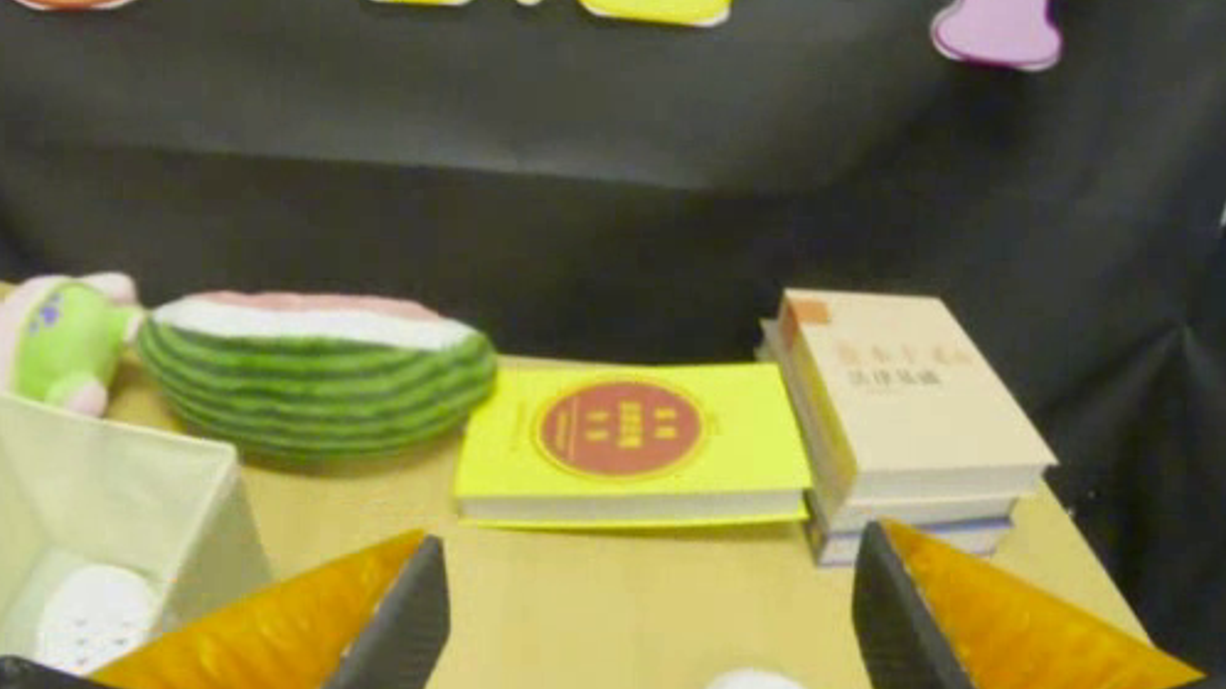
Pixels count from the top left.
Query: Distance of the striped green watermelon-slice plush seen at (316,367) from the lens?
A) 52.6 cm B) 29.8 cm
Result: A
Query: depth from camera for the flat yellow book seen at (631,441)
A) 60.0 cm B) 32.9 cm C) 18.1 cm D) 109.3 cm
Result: A
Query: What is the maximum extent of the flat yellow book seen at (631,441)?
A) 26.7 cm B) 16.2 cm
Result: A
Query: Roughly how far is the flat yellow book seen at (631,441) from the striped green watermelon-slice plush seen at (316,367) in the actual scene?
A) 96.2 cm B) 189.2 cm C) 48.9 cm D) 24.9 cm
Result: D
